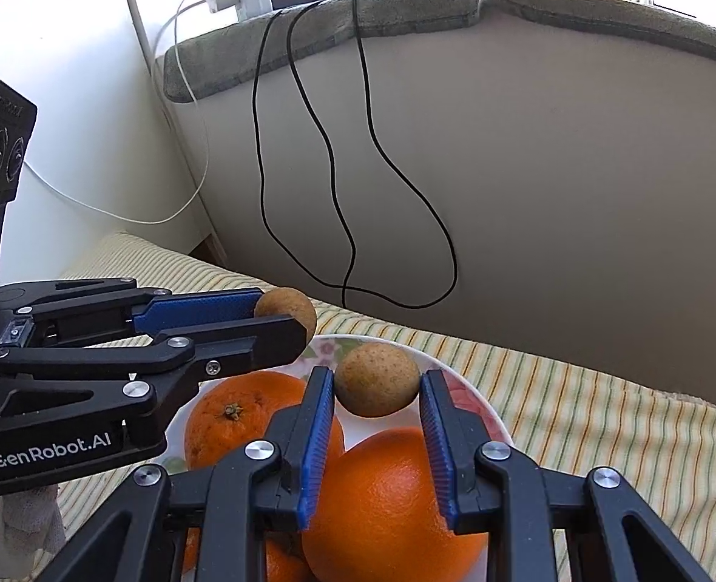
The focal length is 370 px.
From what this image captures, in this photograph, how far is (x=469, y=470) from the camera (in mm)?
73

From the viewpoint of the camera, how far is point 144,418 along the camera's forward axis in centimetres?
7.4

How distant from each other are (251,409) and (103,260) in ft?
1.227

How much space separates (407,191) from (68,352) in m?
0.323

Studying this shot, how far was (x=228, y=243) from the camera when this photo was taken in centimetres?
59.9

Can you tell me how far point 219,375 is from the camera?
0.113 metres

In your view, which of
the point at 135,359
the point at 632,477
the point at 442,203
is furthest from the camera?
the point at 442,203

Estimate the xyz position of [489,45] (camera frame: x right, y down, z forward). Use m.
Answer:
(0.095, -0.180, 0.220)

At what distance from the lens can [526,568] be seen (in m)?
0.044

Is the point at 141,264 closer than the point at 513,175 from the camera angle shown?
No

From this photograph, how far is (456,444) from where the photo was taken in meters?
0.082

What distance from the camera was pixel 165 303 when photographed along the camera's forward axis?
0.443ft

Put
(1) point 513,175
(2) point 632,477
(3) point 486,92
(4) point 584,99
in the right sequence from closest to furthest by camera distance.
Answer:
(2) point 632,477
(4) point 584,99
(3) point 486,92
(1) point 513,175

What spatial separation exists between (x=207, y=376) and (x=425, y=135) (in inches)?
10.74

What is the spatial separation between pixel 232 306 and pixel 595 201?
0.284 meters

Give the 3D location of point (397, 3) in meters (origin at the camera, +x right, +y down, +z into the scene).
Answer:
(0.029, -0.224, 0.229)

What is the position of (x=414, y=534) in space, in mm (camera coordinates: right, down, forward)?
(15, 70, 90)

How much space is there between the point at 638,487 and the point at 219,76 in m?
0.511

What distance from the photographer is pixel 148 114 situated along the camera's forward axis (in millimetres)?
444

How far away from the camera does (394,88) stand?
0.920ft

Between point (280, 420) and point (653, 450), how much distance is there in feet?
0.610

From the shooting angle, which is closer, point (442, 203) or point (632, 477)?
point (632, 477)

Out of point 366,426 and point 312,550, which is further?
point 366,426
